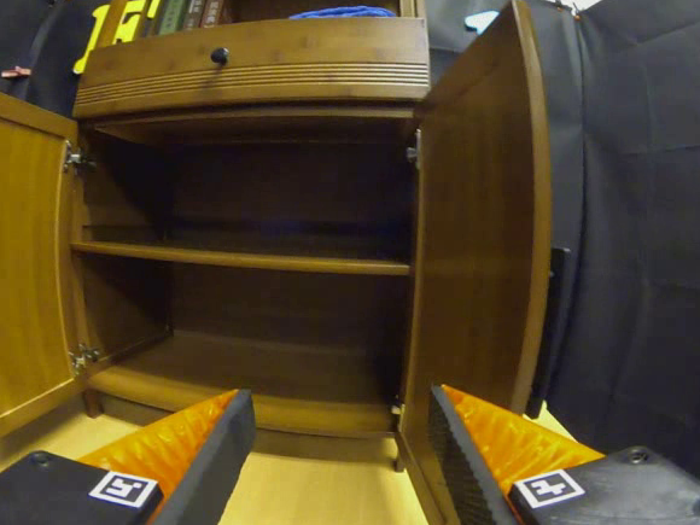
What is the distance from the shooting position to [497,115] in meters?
0.230

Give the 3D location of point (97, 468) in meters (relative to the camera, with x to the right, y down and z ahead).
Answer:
(-0.064, 0.064, 0.071)

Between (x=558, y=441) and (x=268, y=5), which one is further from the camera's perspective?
(x=268, y=5)

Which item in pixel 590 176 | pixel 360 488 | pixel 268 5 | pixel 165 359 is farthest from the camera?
pixel 590 176

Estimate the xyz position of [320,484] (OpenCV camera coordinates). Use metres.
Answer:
(-0.040, 0.379, 0.490)

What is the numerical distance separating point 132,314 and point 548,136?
0.735 metres

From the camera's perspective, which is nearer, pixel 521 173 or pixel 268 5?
pixel 521 173

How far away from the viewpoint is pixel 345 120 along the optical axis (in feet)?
1.587

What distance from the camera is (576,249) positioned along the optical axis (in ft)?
3.418

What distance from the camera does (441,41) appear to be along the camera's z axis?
0.954 meters

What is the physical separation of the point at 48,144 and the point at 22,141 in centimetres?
5.5

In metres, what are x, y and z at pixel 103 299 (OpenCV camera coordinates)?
(-0.421, 0.085, 0.566)

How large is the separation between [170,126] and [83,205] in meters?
0.200

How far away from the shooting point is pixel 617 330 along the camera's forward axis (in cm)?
87.4

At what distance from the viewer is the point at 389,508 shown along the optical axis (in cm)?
44.0

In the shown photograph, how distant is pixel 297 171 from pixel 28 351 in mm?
604

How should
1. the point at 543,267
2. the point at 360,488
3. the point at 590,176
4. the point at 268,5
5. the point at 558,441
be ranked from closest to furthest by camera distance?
the point at 558,441 < the point at 543,267 < the point at 360,488 < the point at 268,5 < the point at 590,176

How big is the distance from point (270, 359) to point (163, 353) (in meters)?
0.219

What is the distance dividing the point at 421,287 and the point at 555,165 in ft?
2.719

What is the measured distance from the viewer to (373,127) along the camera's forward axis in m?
0.517

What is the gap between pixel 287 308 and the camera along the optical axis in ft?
2.629

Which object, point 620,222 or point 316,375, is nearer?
point 316,375

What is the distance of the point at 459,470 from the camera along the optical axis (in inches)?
3.86
